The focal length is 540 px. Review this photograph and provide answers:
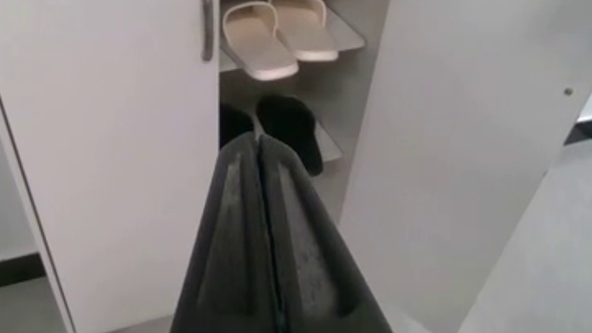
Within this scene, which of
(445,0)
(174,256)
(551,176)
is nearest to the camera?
(445,0)

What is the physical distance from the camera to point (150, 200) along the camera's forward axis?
771 mm

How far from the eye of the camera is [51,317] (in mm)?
1088

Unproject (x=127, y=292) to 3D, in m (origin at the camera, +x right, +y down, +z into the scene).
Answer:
(-0.289, 0.216, 0.886)

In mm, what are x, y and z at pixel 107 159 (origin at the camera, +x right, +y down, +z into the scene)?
(-251, -9, 688)

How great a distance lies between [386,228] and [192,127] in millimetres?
402

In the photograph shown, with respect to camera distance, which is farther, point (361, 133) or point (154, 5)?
point (361, 133)

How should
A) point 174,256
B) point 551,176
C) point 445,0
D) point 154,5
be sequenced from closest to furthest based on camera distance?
1. point 154,5
2. point 445,0
3. point 174,256
4. point 551,176

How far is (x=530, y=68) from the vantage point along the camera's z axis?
0.669 meters

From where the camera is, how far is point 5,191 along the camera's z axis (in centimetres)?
100.5

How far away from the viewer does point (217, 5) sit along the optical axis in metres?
0.622

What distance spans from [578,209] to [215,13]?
1219 millimetres

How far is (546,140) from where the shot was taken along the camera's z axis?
69.3cm

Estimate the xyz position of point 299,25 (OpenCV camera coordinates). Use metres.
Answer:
(0.000, -0.213, 0.835)

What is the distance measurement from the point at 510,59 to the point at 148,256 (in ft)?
1.908

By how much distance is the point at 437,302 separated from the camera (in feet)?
3.075

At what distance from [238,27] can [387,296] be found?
555 millimetres

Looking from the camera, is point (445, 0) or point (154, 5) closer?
point (154, 5)

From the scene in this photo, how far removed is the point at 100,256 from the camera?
80.1 cm

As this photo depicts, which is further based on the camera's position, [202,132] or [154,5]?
[202,132]

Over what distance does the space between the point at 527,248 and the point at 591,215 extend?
0.772 ft

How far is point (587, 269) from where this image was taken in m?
1.373

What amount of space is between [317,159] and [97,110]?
1.409ft
